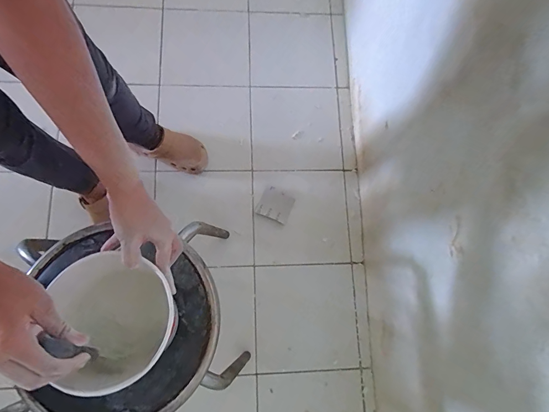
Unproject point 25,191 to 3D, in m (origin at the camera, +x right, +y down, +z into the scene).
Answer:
(-0.799, -0.045, 1.101)

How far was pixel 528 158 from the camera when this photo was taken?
453 mm

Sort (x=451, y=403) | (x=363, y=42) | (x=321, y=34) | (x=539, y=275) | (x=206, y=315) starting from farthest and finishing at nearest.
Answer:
(x=321, y=34) → (x=363, y=42) → (x=451, y=403) → (x=206, y=315) → (x=539, y=275)

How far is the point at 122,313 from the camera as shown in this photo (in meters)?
0.510

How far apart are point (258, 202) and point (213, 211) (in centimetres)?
14.6

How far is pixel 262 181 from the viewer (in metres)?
1.120

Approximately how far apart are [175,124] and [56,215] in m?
0.485

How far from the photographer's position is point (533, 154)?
0.448 meters

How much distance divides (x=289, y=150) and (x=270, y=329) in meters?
0.576

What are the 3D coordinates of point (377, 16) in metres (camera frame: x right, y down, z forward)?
(0.345, -0.638, 1.153)

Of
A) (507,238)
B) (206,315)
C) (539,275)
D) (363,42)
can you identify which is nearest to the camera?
(539,275)

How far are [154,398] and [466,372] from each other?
52.8 cm

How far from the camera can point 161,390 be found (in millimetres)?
537

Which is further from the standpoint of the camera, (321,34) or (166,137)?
(321,34)

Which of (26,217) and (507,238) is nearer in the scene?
(507,238)

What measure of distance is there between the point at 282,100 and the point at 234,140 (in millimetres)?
233

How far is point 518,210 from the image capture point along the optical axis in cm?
48.1

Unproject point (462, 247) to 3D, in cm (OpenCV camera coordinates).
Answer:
(33.1, 7.3, 60.5)

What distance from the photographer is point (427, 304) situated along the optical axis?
2.376 ft

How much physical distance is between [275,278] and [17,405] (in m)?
0.667

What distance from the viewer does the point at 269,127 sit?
46.65 inches

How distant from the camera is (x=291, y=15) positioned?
1.335m

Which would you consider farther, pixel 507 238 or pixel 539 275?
pixel 507 238
